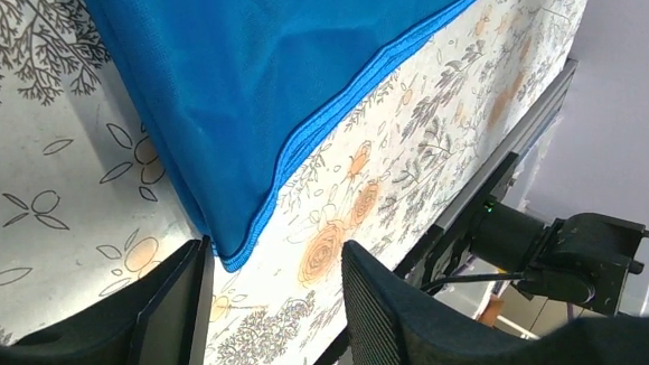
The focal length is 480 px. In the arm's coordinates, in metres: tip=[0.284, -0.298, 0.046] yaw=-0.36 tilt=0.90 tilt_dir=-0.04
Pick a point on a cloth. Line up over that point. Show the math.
Cloth: pixel (263, 10)
Spot straight below the gripper: (229, 218)
Offset right in the picture ≈ 0.025 m
Offset up in the picture ≈ 0.061 m
Picture right, in the arm's axes = (cos(yaw), sin(yaw)) = (cos(-0.36), sin(-0.36)) = (0.936, -0.352)
Picture up, in the arm's axes = (-sin(yaw), cos(yaw)) = (0.352, 0.936)
Move = offset right × picture right + offset up × picture up = 0.025 × (0.936, -0.352) + 0.061 × (0.352, 0.936) = (0.045, 0.048) m
Target = tip + move = (0.284, -0.298) + (0.045, 0.048) = (0.329, -0.250) m
Distance to move = √(0.045² + 0.048²) = 0.066 m
Lined up before the move (within 0.02 m)? 0.066 ≥ 0.02, so no
